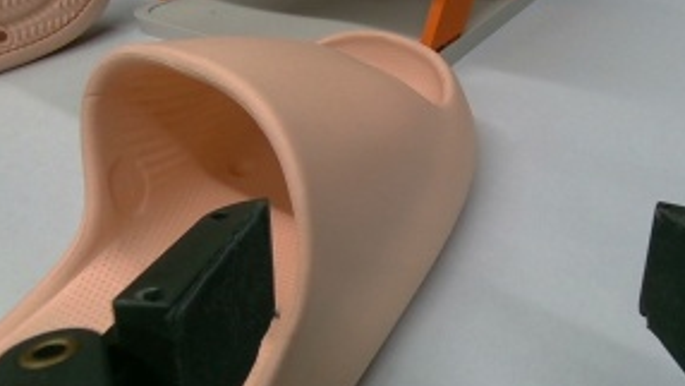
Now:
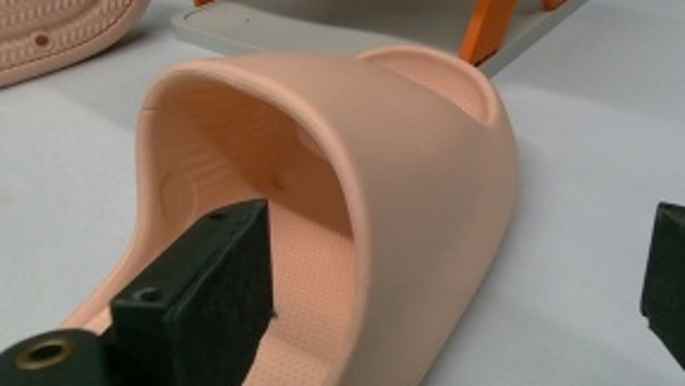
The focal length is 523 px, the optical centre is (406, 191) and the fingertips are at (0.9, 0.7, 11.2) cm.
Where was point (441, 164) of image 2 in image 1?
[389, 143]
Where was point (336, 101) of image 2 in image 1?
[280, 83]
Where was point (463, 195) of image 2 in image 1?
[414, 174]
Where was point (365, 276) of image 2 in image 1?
[307, 254]
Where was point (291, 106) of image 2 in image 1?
[227, 86]
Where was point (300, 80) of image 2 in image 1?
[244, 62]
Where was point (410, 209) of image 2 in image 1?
[355, 187]
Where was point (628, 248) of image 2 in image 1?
[589, 224]
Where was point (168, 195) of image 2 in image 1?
[117, 184]
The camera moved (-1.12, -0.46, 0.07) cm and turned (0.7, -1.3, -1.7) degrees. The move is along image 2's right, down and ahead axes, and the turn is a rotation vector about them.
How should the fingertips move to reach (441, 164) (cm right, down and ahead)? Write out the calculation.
In image 1: (389, 143)
Lens distortion: small
Without the rotation = (389, 143) rotated by (-0.7, 1.3, 1.7) degrees = (402, 149)
Disparity in x = 402 - 441 = -39 px
Pixels from centre = 402 - 406 = -4 px
Depth = (focal length * move right - pixels from centre * move ahead) / disparity = (523 * (-1.12) - (-4) * 0.07) / (-39) = (-585.76 - (-0.28)) / (-39) = -585.48 / (-39) = 15.0 cm
Right of the camera = (x - centre x) * depth / focal length = (441 - 406) * 15.0 / 523 = 1.0 cm
Down from the camera = (y - centre y) * depth / focal length = (164 - 191) * 15.0 / 523 = -0.8 cm
From the fingertips = (right, down, depth) - fingertips = (1.0, -0.8, 15.0) - (0.9, 0.7, 11.2) = (0.1, -1.5, 3.8) cm
If I closed now, would that point be between the fingertips? no
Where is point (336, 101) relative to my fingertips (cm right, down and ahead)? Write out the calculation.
In image 1: (280, 83)
Lens distortion: small
Without the rotation = (280, 83) rotated by (-0.7, 1.3, 1.7) degrees = (296, 87)
Disparity in x = 296 - 336 = -40 px
Pixels from centre = 296 - 406 = -110 px
Depth = (focal length * move right - pixels from centre * move ahead) / disparity = (523 * (-1.12) - (-110) * 0.07) / (-40) = (-585.76 - (-7.7)) / (-40) = -578.06 / (-40) = 14.5 cm
Right of the camera = (x - centre x) * depth / focal length = (336 - 406) * 14.5 / 523 = -1.9 cm
Down from the camera = (y - centre y) * depth / focal length = (101 - 191) * 14.5 / 523 = -2.5 cm
From the fingertips = (right, down, depth) - fingertips = (-1.9, -2.5, 14.5) - (0.9, 0.7, 11.2) = (-2.8, -3.2, 3.3) cm
If I closed now, would that point be between the fingertips? no
